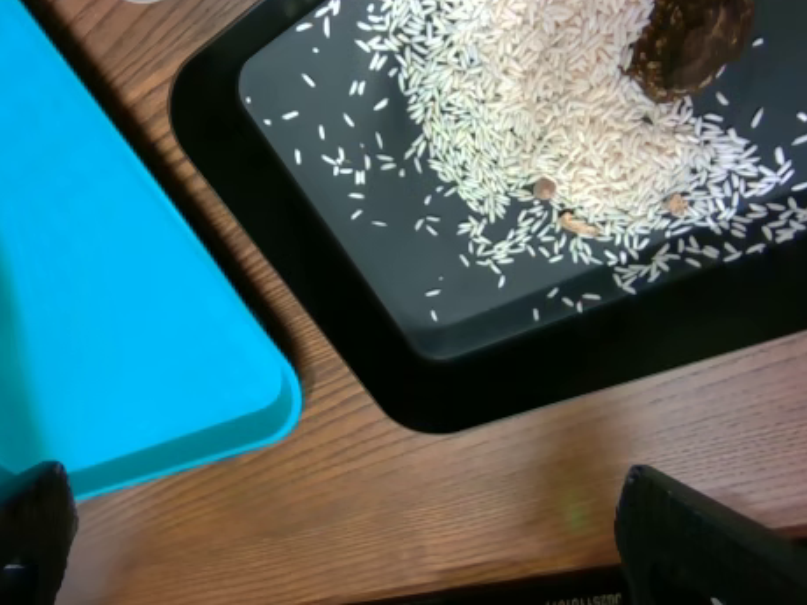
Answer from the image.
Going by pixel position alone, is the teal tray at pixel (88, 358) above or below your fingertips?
Above
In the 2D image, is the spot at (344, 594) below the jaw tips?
Yes
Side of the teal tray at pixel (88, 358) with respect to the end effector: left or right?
Left
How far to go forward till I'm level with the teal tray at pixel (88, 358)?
Roughly 22 cm
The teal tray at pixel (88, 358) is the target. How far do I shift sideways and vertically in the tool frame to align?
Left 15 cm and down 11 cm
